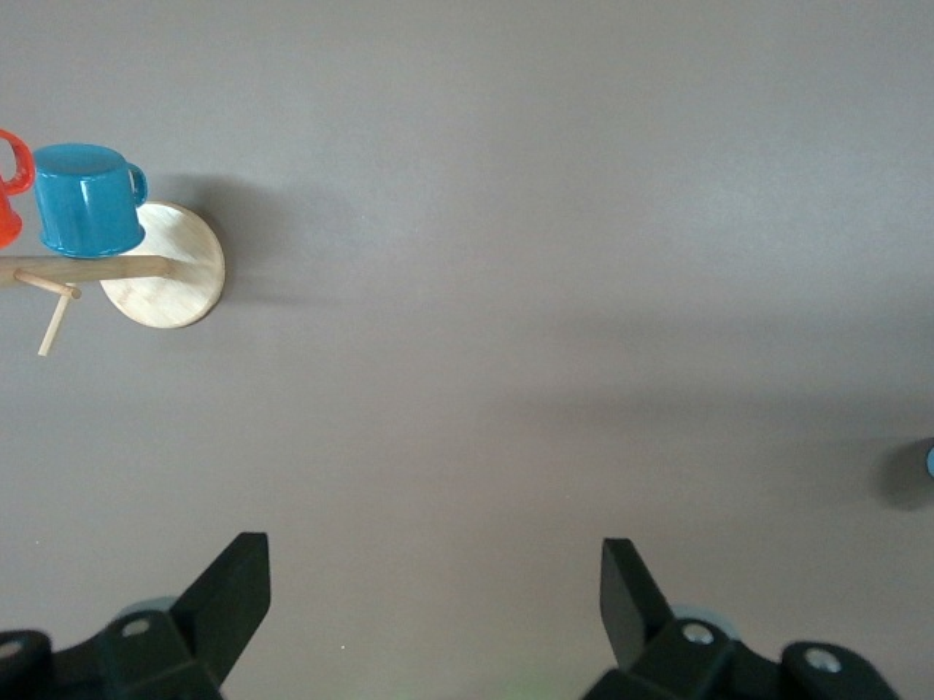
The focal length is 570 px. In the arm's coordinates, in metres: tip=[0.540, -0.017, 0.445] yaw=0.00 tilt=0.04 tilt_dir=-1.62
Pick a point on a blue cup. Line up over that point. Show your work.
Blue cup: pixel (89, 190)
Spot straight below the gripper: (463, 358)
Offset right in the image ≈ -0.278 m
Offset up in the image ≈ 0.159 m
Image right, in the arm's axes = (cos(yaw), sin(yaw)) = (cos(0.00), sin(0.00)) = (1.000, 0.000)
Image up, in the arm's axes = (-sin(yaw), cos(yaw)) = (0.000, 1.000)
Move = offset right × image right + offset up × image up = -0.278 × (1.000, 0.000) + 0.159 × (0.000, 1.000) = (-0.278, 0.159) m
Goal = tip + move = (0.540, -0.017) + (-0.278, 0.159) = (0.262, 0.142) m
Length of the move = √((-0.278)² + 0.159²) = 0.320 m
Lined up already (within 0.02 m)? 0.320 ≥ 0.02, so no
